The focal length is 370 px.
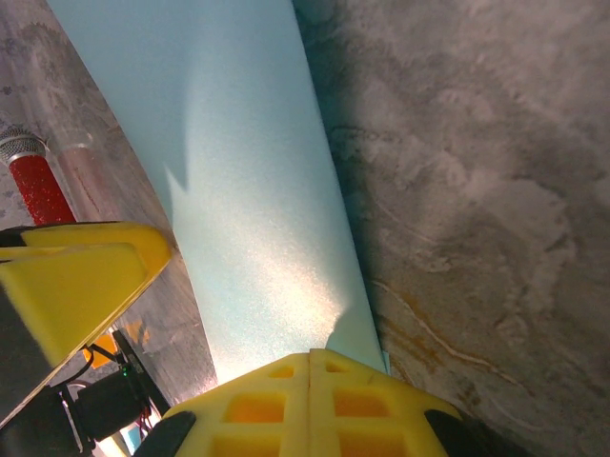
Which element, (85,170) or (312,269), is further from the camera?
(85,170)

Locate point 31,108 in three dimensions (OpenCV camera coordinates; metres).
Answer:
(-0.346, -0.153, 0.464)

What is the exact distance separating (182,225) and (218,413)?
0.272 feet

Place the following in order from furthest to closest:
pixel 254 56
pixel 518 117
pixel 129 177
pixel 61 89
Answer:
pixel 61 89 > pixel 129 177 > pixel 254 56 > pixel 518 117

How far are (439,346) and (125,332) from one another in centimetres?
48.3

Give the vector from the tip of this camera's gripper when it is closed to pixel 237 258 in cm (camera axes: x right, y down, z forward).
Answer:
(-2.1, -2.7, 1.6)

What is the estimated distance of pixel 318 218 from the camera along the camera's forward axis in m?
0.074

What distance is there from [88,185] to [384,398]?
0.316 m

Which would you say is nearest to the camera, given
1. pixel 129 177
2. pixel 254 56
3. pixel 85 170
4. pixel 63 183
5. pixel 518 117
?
pixel 518 117

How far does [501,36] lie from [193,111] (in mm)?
76

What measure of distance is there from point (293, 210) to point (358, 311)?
0.082 ft

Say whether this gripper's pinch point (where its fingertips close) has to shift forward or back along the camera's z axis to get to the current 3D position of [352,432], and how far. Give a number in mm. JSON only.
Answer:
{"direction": "back", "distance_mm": 35}

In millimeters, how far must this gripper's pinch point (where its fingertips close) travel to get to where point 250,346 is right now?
38

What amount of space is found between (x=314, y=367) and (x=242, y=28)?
0.070 m

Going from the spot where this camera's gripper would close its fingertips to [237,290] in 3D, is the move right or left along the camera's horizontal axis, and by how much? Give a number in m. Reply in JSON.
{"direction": "left", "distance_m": 0.023}

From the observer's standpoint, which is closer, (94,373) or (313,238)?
(313,238)

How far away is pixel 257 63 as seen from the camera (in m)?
0.070

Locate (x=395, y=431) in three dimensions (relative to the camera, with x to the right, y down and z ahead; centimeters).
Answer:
(1.4, 3.2, 5.8)

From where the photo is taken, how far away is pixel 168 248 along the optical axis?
169 millimetres

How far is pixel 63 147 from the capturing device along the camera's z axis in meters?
0.352

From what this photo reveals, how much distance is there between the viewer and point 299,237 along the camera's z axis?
0.265 ft

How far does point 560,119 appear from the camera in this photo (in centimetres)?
3.9

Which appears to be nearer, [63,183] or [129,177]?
[129,177]

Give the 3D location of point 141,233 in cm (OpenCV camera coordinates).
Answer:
(-7.1, 0.2, 16.1)

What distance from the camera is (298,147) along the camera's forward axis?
7.1 cm

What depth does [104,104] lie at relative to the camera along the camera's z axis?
181 millimetres

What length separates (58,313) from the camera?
11.6 centimetres
